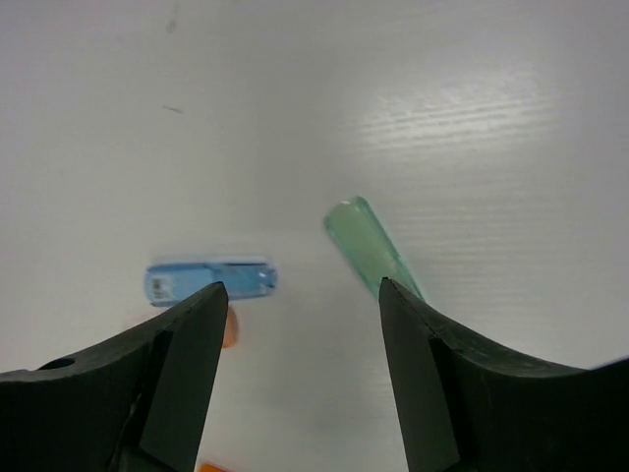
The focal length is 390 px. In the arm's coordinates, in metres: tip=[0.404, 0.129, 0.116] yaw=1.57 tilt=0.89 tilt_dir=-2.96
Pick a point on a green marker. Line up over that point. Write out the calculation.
Green marker: at (371, 246)
Spot straight below the gripper: (339, 269)
Error right in the image ≈ 0.020 m
Error up in the image ≈ 0.015 m
Image right, in the arm's axes = (cos(yaw), sin(yaw)) = (cos(1.57), sin(1.57)) = (0.001, 1.000)
Image up, in the arm's axes = (-sin(yaw), cos(yaw)) = (-1.000, 0.001)
Move = error right × image right + error up × image up = 0.020 × (0.001, 1.000) + 0.015 × (-1.000, 0.001) = (-0.015, 0.020) m
Goal = tip + move = (0.404, 0.129) + (-0.015, 0.020) = (0.389, 0.149) m
Length of the move = √((-0.015)² + 0.020²) = 0.025 m
Lined up before the move (within 0.02 m)? 0.025 ≥ 0.02, so no
